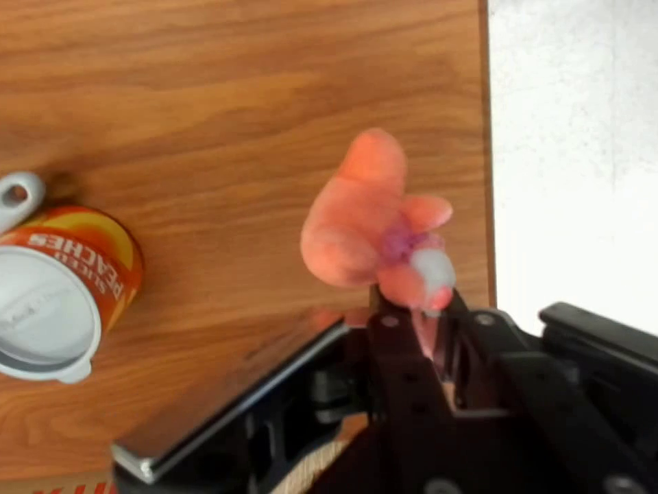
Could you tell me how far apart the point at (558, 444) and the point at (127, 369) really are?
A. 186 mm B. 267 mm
B. 267 mm
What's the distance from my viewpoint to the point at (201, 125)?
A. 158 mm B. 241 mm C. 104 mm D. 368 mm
B. 241 mm
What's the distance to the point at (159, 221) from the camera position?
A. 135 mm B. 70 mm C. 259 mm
C. 259 mm
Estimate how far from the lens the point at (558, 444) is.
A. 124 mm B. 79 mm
B. 79 mm
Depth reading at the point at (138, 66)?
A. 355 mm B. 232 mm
B. 232 mm
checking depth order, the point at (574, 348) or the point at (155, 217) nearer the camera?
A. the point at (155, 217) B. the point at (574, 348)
B. the point at (574, 348)
